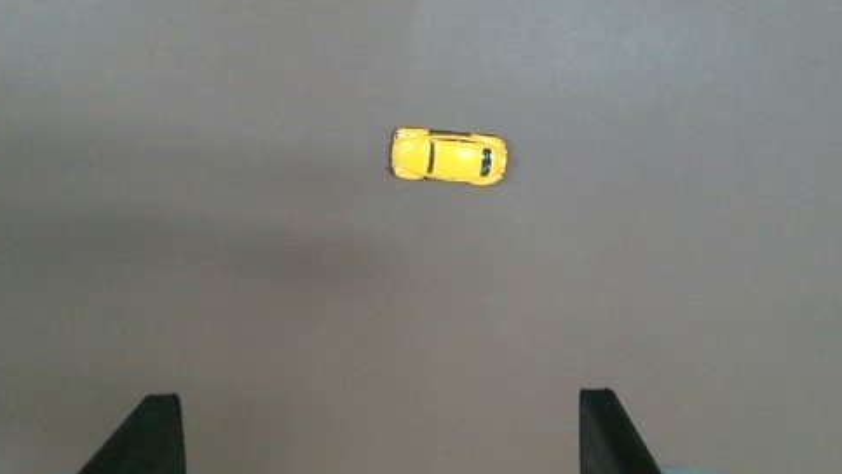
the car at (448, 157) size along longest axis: 11 centimeters.
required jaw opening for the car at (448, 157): 4 centimeters.
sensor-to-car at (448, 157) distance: 60 centimeters.
